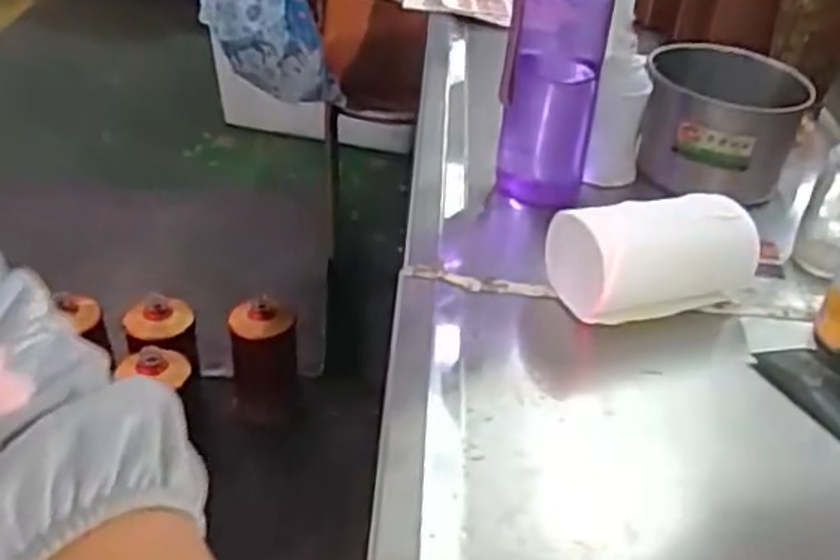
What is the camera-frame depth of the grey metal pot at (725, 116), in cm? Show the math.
Edge pixels: (645, 106), (813, 105)
Actual size across the view: about 14.5 cm
Size in pixels = sqrt((813 - 645)^2 + (106 - 105)^2) = 168 px
Focal length: about 910 px
Depth = focal length * actual size / size in pixels = 910 * 14.5 / 168 = 78.5 cm
